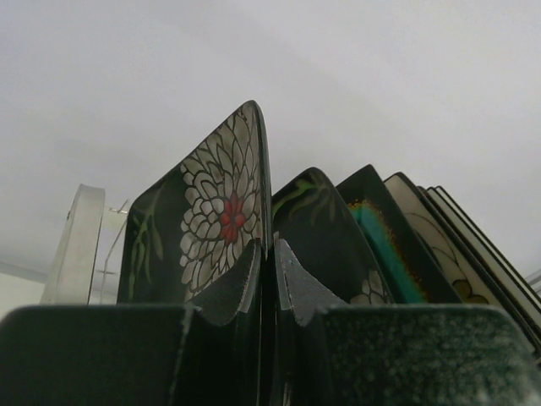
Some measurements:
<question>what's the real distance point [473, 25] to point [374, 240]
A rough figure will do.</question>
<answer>30 centimeters</answer>
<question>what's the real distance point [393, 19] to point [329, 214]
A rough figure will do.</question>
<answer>26 centimeters</answer>
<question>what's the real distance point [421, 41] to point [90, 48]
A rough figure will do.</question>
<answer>40 centimeters</answer>
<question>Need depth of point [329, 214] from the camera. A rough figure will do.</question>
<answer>30 centimeters</answer>
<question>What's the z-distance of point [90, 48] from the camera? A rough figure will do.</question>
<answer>38 centimeters</answer>
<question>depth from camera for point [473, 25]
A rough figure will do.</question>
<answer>40 centimeters</answer>
